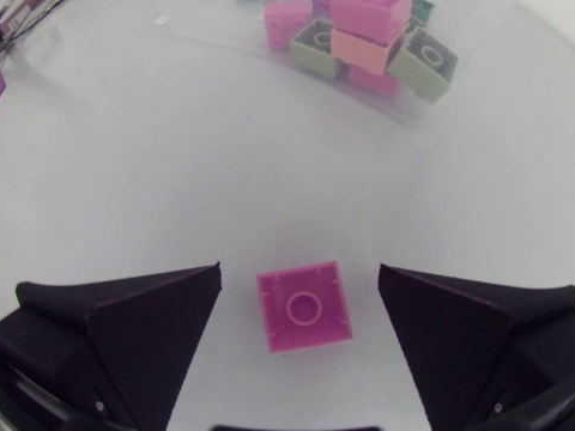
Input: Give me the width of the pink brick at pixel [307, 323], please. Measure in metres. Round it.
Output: 0.03 metres.
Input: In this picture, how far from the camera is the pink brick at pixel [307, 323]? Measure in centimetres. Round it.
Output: 10 centimetres.
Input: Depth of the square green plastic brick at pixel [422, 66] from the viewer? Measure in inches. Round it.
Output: 4 inches.
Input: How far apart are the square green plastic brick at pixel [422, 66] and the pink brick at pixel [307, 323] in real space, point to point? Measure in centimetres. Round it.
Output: 13 centimetres.
